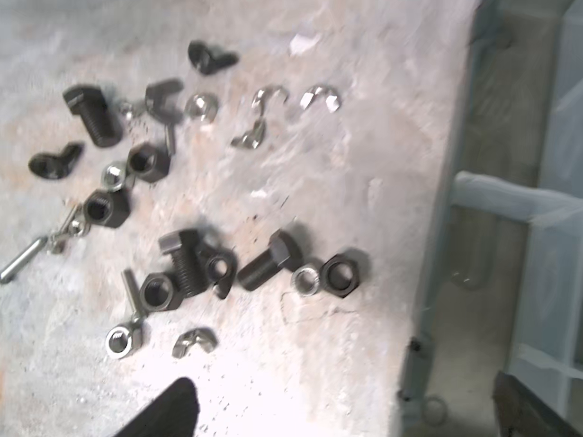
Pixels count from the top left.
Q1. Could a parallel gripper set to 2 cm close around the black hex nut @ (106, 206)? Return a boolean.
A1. false

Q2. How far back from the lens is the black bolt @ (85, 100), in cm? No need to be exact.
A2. 24 cm

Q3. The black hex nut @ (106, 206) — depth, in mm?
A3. 231 mm

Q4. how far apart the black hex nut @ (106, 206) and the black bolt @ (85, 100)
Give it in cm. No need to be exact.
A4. 8 cm

